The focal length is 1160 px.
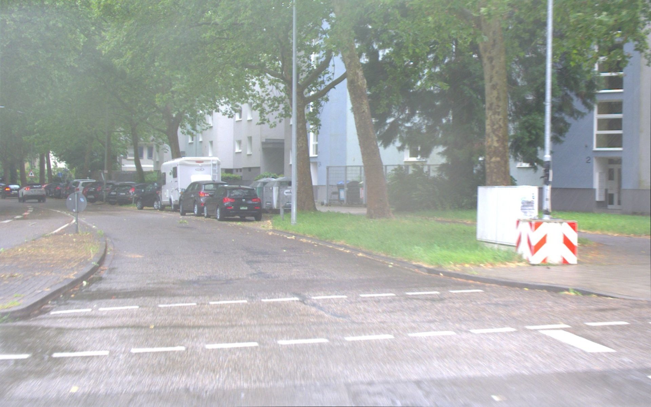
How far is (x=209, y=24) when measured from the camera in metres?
44.9

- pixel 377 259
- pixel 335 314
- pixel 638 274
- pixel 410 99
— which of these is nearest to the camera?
pixel 335 314

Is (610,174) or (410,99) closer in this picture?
(410,99)

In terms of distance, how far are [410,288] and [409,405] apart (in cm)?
880

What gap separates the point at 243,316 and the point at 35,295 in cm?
258

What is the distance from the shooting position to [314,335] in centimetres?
1174

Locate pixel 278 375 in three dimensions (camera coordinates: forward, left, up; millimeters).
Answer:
(9247, 357, -1389)

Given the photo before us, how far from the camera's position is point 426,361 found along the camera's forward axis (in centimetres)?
992

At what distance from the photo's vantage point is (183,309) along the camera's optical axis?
14.1 m

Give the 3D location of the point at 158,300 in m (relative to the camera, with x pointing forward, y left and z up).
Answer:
(13.99, 1.99, -1.21)

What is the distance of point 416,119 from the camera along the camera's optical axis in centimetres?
5485

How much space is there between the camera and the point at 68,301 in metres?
13.9

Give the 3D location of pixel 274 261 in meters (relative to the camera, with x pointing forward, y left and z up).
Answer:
(22.11, 0.93, -1.17)

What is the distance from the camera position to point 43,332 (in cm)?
1379

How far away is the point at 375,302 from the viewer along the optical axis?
14884mm

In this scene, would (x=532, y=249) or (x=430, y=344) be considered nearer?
(x=430, y=344)

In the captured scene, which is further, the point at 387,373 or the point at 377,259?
the point at 377,259

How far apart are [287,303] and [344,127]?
57063mm

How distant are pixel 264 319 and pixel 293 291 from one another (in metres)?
2.68

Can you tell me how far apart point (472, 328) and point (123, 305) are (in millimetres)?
4301

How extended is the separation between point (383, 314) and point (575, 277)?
492 cm

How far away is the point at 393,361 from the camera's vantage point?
394 inches

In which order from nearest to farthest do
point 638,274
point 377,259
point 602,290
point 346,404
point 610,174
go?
point 346,404 < point 602,290 < point 638,274 < point 377,259 < point 610,174
